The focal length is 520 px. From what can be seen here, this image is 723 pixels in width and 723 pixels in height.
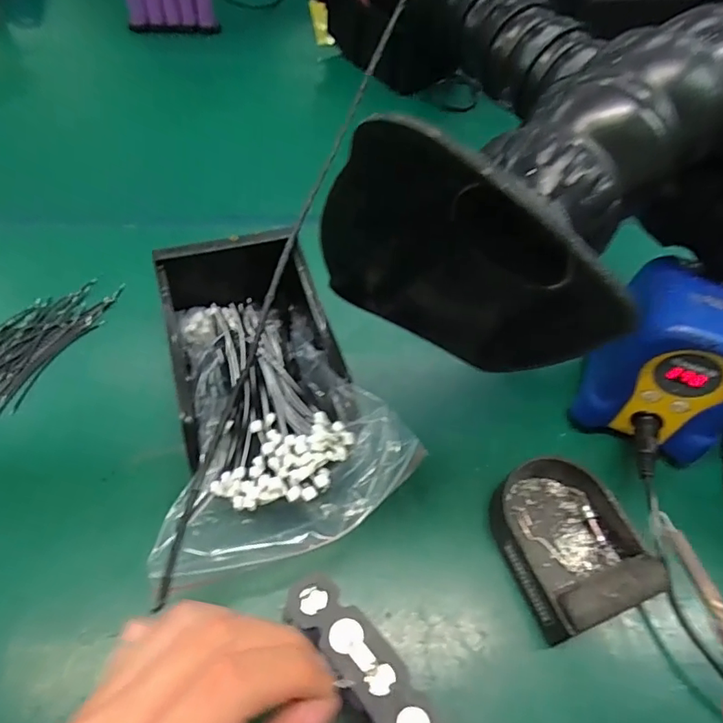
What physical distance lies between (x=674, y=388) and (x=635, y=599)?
0.450ft

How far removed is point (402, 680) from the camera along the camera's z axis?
0.228 metres

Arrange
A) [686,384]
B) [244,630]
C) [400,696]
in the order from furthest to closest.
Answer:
[686,384] > [400,696] > [244,630]

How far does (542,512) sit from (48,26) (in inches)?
37.16

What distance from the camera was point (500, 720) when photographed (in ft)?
0.941

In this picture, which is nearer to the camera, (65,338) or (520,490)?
(520,490)

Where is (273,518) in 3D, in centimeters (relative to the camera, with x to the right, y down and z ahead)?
(-5.2, 9.2, 30.6)

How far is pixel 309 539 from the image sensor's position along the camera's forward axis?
0.282 m

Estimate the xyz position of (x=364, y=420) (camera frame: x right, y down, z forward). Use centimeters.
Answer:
(0.2, 3.6, 31.8)

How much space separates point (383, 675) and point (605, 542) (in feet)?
0.612

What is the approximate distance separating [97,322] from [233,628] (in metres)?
0.323

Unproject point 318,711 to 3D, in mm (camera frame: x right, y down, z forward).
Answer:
(-15, 125, 185)

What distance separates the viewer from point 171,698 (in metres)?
0.158

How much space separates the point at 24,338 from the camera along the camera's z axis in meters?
0.405

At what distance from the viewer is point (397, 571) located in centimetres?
33.3

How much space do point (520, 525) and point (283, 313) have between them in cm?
23.8

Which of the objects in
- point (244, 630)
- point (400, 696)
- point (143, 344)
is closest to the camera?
point (244, 630)

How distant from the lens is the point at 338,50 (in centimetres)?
72.7

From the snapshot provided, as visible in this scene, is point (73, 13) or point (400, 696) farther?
point (73, 13)

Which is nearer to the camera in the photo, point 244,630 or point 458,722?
point 244,630

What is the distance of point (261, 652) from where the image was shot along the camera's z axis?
174 mm

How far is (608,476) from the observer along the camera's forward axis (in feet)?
1.227

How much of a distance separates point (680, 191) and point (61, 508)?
47.4 centimetres
